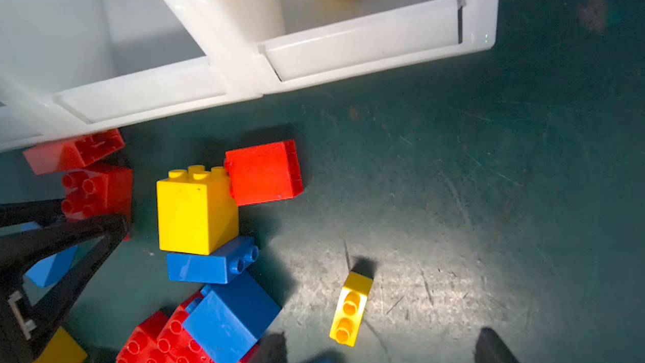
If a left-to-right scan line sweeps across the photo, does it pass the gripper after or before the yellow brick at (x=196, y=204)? after
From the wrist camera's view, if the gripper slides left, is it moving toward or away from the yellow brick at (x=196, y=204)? toward
